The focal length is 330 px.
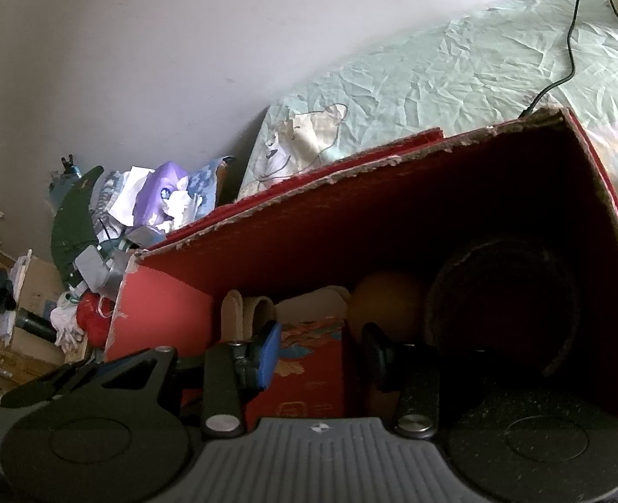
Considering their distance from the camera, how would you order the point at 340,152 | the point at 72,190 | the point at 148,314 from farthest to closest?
the point at 72,190
the point at 340,152
the point at 148,314

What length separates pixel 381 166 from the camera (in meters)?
0.126

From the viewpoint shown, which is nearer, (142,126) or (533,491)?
(533,491)

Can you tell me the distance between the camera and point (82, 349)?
0.611m

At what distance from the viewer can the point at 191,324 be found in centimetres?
27.8

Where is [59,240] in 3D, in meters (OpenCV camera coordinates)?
(-0.560, -0.021, 0.576)

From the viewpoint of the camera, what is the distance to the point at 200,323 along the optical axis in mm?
287

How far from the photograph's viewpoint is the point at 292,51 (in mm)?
464

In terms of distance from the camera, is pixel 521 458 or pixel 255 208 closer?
pixel 521 458

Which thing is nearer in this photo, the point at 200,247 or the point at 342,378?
the point at 342,378

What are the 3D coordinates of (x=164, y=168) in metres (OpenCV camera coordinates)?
(-0.289, -0.163, 0.591)

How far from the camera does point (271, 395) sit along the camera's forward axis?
0.208 metres

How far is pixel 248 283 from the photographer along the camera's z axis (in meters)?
0.257

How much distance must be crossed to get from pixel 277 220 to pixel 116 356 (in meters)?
0.169

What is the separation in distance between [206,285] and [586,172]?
0.275m

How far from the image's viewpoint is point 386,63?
39.8 cm

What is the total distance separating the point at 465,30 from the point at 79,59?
708 millimetres

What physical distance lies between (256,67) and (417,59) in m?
0.279

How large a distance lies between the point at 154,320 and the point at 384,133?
295 mm

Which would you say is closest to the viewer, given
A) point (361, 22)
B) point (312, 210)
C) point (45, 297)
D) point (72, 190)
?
point (312, 210)

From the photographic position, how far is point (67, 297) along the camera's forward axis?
2.615 ft

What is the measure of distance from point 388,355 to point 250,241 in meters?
0.122

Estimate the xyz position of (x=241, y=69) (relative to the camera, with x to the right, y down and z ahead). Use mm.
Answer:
(-121, -319, 503)
